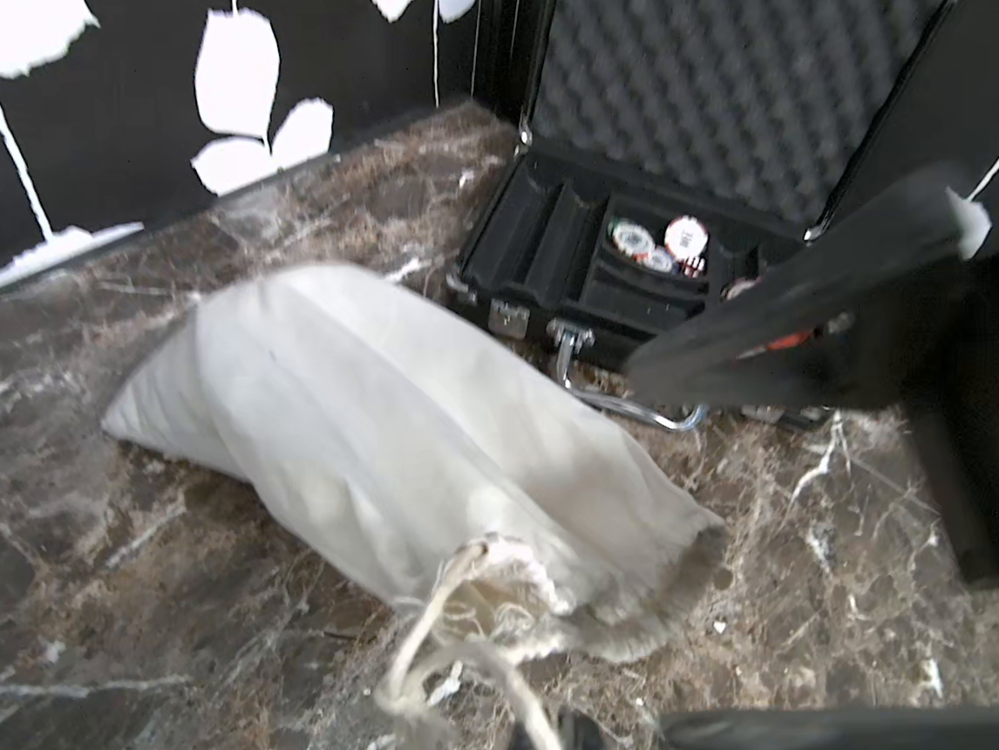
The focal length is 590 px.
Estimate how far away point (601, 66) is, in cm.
51.7
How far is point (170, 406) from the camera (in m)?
0.297
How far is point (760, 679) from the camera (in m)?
0.333
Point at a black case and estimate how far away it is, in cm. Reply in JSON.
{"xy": [737, 27], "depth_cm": 47.6}
